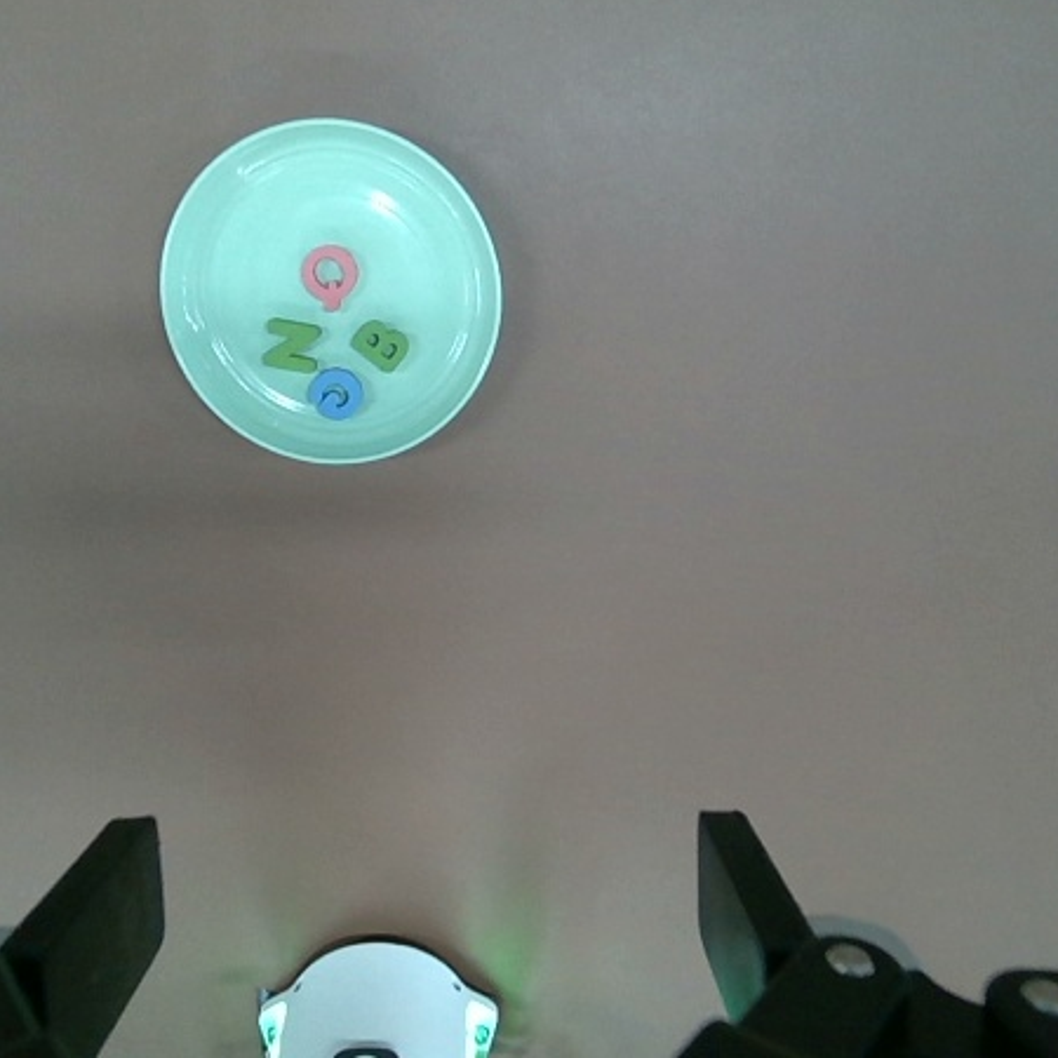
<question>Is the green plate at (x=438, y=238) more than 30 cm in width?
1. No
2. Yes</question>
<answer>1</answer>
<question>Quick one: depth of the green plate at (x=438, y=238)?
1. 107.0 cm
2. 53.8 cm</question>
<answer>2</answer>
